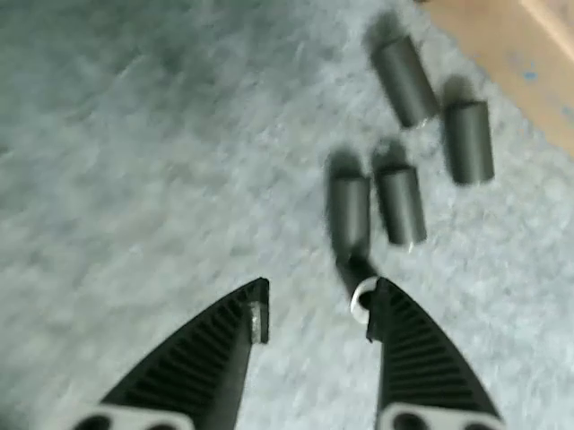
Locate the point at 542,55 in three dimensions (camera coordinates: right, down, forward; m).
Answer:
(0.090, -0.059, 0.150)

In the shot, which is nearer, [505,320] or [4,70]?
[4,70]

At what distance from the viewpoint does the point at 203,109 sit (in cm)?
17.3

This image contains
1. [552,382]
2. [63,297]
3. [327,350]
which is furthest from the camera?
[552,382]

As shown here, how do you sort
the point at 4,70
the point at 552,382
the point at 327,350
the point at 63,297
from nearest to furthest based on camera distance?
the point at 4,70 → the point at 63,297 → the point at 327,350 → the point at 552,382

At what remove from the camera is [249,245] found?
0.620ft

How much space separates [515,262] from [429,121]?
0.088 m

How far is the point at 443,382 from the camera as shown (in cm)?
8.4

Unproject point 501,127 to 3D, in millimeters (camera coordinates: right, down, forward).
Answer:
(97, -42, 193)

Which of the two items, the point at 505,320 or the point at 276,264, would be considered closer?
the point at 276,264

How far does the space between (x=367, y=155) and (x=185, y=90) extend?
0.085m

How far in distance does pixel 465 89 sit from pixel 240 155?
0.107 m

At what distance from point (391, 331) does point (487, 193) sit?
127 mm

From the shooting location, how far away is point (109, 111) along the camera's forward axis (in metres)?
0.168

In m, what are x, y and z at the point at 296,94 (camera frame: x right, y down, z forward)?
(-0.001, -0.053, 0.177)

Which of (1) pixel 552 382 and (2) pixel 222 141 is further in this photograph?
(1) pixel 552 382

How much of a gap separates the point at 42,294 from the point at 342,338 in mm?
141

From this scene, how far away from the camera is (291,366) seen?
20.6cm

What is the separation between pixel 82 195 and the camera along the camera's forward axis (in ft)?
0.571

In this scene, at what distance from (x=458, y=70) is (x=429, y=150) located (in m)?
0.038

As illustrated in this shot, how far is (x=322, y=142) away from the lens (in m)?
0.183

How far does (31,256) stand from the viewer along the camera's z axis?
177mm

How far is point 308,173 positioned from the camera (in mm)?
185
